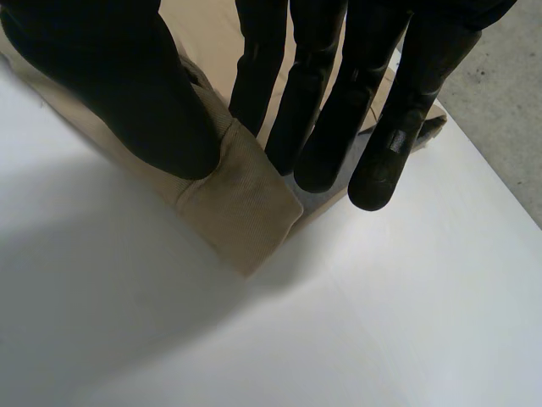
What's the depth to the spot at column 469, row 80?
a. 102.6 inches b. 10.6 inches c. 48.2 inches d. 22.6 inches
d.
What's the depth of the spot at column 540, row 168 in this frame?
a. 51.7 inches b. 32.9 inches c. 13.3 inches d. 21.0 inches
d.
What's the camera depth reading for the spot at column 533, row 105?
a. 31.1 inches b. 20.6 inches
b.
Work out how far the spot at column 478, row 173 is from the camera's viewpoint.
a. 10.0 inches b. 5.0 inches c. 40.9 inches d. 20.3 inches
d.
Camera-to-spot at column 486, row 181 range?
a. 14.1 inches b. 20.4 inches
b.
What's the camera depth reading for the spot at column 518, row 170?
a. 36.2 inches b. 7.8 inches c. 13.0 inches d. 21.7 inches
d.
